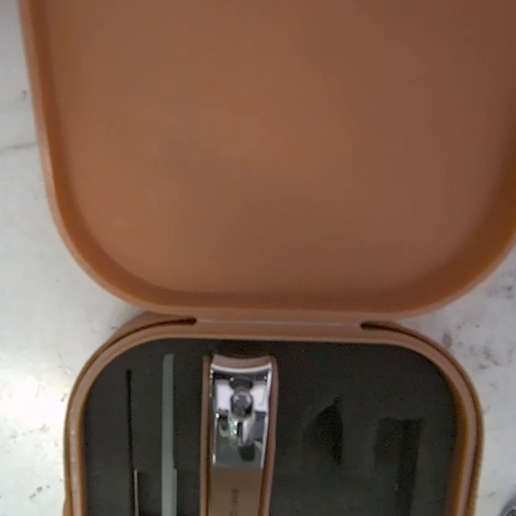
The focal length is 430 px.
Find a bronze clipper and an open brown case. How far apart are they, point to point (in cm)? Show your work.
Bronze clipper: at (239, 465), depth ~ 11.2 cm
Open brown case: at (302, 132), depth ~ 9.6 cm
Offset across the image ~ 7.6 cm
Depth offset = 11.2 - 9.6 = 1.6 cm
Total distance = sqrt(offset across the image**2 + depth offset**2) = sqrt(7.6**2 + 1.6**2) = 7.8 cm
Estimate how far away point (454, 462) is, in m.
0.117
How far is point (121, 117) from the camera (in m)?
0.096
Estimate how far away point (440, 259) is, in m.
0.104
